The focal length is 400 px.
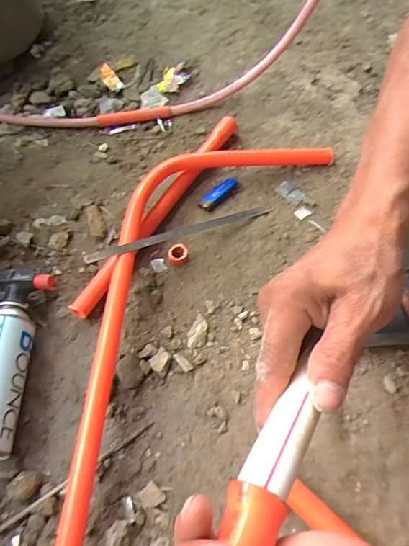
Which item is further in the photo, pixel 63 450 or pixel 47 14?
pixel 47 14

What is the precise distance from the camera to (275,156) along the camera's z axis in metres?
0.666

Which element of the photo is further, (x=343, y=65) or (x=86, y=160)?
(x=343, y=65)

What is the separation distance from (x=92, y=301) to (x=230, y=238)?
0.754ft

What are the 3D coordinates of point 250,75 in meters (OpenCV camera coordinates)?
(0.086, -0.366, 0.749)

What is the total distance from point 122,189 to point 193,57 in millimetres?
328

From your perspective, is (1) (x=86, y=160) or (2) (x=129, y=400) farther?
(1) (x=86, y=160)

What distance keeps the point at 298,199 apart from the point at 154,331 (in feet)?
1.065

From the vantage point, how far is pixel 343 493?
1.481 feet

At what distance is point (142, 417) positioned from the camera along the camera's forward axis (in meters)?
0.495

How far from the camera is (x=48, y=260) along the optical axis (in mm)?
605

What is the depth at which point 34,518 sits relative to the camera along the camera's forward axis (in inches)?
17.34

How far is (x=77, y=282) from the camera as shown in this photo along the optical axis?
0.592 metres

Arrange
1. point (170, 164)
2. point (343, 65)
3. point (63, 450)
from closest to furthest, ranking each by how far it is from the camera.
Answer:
point (63, 450)
point (170, 164)
point (343, 65)

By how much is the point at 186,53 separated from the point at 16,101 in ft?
1.081

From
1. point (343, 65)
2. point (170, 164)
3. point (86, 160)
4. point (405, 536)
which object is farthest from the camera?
point (343, 65)

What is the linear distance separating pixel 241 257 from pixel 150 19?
523 millimetres

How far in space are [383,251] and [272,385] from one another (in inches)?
4.29

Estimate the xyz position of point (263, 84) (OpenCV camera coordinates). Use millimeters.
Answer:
(114, -366, 784)

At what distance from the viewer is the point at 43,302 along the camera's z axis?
573mm

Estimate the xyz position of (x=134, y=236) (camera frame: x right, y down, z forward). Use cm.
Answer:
(-10.4, -5.4, 59.6)

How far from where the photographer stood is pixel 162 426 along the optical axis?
49.0 cm

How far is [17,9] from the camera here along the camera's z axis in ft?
2.312
